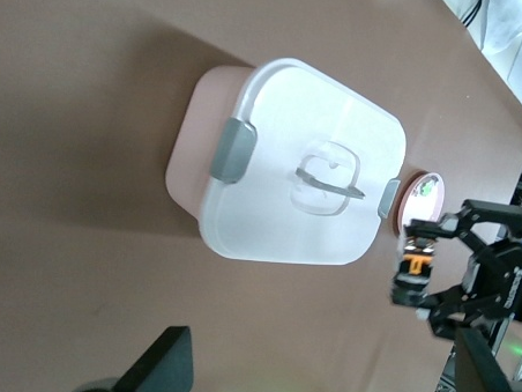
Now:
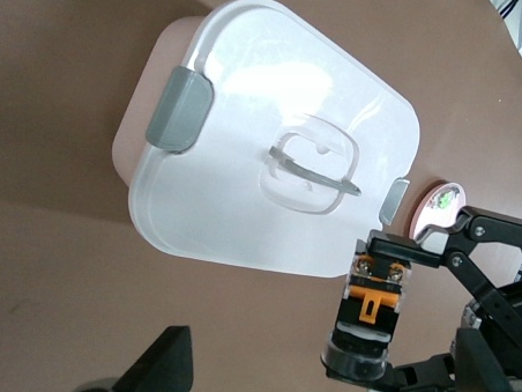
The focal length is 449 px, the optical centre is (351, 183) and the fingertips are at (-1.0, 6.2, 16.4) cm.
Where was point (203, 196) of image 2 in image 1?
[251, 211]
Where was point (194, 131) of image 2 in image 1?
[244, 165]
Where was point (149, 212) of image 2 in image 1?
[216, 228]
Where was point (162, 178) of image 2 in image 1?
[223, 202]
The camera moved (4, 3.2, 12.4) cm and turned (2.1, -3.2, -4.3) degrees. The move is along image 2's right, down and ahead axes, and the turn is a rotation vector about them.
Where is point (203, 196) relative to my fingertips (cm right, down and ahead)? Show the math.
In image 1: (251, 211)
Lens distortion: small
With the camera's turn undone = (251, 211) rotated by (-2.1, 3.2, 4.3) degrees = (274, 221)
Disparity in x = 274 - 203 = 71 px
Pixels from centre = 274 - 351 = -77 px
Depth = (focal length × move right - pixels from centre × move ahead) / disparity = (449 × 4 - (-77) × 12.4) / 71 = (1796 - (-954.8)) / 71 = 2750.8 / 71 = 38.7 cm
Right of the camera = (x - centre x) × depth / focal length = (203 - 351) × 38.7 / 449 = -12.8 cm
Down from the camera = (y - centre y) × depth / focal length = (196 - 183) × 38.7 / 449 = 1.1 cm
Offset = (right, down, depth) - fingertips = (-12.8, 1.1, 38.7) - (-1.0, 6.2, 16.4) = (-11.8, -5.1, 22.3) cm
Is that point where the fingertips would close? no
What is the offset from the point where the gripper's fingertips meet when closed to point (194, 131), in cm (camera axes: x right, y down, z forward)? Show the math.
In image 1: (244, 165)
Lens distortion: small
With the camera's turn undone = (244, 165) rotated by (-2.1, 3.2, 4.3) degrees = (271, 175)
Disparity in x = 271 - 194 = 77 px
Pixels from centre = 271 - 351 = -80 px
Depth = (focal length × move right - pixels from centre × move ahead) / disparity = (449 × 4 - (-80) × 12.4) / 77 = (1796 - (-992)) / 77 = 2788 / 77 = 36.2 cm
Right of the camera = (x - centre x) × depth / focal length = (194 - 351) × 36.2 / 449 = -12.7 cm
Down from the camera = (y - centre y) × depth / focal length = (131 - 183) × 36.2 / 449 = -4.2 cm
Offset = (right, down, depth) - fingertips = (-12.7, -4.2, 36.2) - (-1.0, 6.2, 16.4) = (-11.7, -10.4, 19.8) cm
Is that point where the fingertips would close? no
